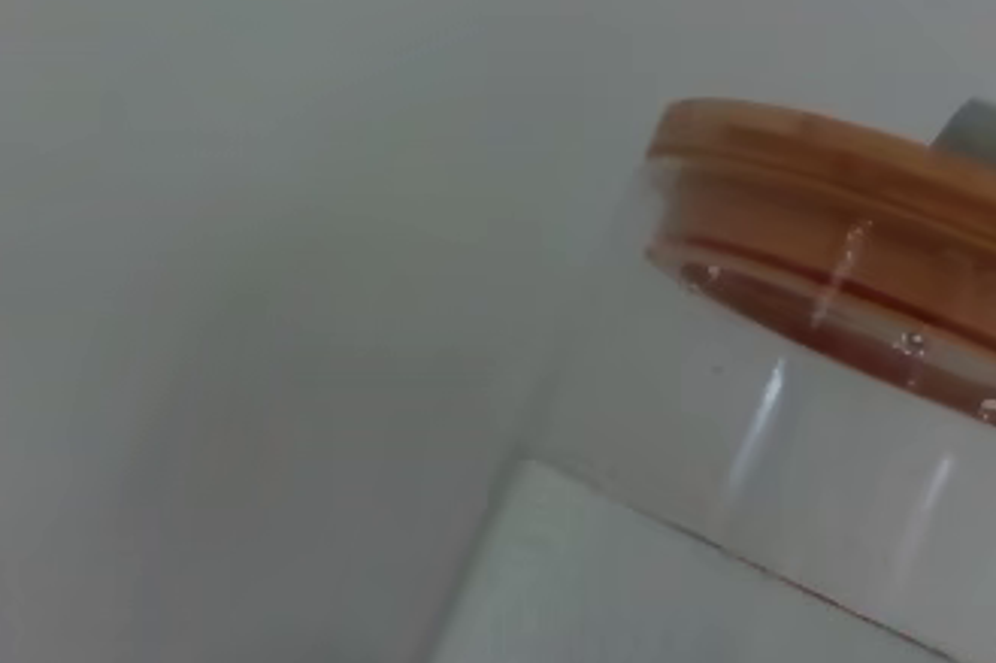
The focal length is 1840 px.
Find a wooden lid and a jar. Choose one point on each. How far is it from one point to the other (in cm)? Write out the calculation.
Wooden lid: pixel (949, 280), depth ~ 35.4 cm
Jar: pixel (861, 491), depth ~ 36.3 cm
Offset across the image ~ 4.4 cm
Depth offset = 36.3 - 35.4 = 0.9 cm
Distance = sqrt(offset across the image**2 + depth offset**2) = sqrt(4.4**2 + 0.9**2) = 4.5 cm
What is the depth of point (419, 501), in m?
0.549
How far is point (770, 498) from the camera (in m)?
0.368
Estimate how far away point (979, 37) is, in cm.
58.8
